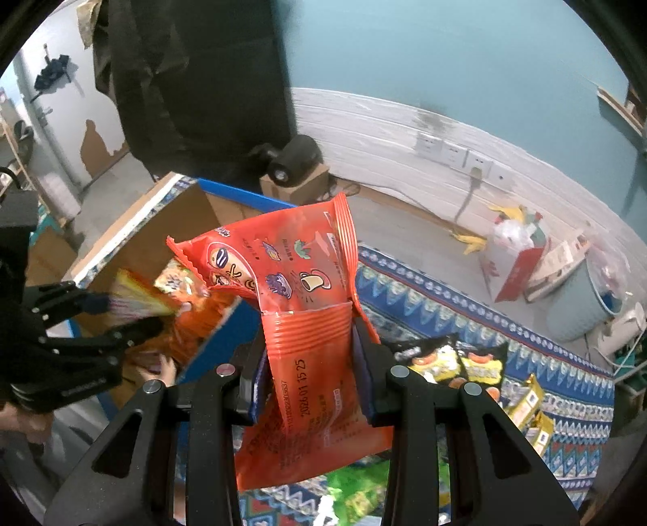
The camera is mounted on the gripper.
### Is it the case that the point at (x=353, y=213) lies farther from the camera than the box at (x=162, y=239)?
Yes.

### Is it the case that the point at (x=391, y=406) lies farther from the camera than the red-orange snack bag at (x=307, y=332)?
No.

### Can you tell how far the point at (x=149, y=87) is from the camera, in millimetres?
Approx. 432 mm.

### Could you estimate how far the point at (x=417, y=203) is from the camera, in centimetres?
Approx. 87.3 cm.

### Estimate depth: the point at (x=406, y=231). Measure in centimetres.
Approx. 86.7 cm.

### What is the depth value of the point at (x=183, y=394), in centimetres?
Approx. 6.7 cm.

